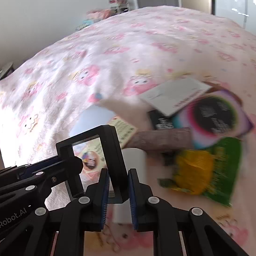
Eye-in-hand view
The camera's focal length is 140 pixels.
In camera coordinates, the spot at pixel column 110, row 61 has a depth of 38.5cm.
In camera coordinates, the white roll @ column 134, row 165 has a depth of 18.4cm.
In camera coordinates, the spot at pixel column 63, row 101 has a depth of 31.0cm.
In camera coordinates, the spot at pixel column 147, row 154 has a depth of 22.0cm.
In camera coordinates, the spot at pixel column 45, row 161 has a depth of 12.9cm.
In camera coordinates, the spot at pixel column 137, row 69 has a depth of 35.5cm.
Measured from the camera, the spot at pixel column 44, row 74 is 44.4cm away.
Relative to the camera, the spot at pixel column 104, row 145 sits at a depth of 11.7cm.
